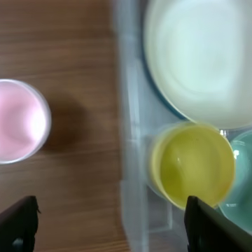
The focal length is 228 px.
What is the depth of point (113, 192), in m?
0.309
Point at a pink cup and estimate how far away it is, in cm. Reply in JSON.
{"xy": [3, 120], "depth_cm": 24.5}
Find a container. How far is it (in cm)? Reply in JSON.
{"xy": [127, 140], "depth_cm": 31.2}
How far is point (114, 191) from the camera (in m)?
0.309
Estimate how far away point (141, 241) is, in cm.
31.5
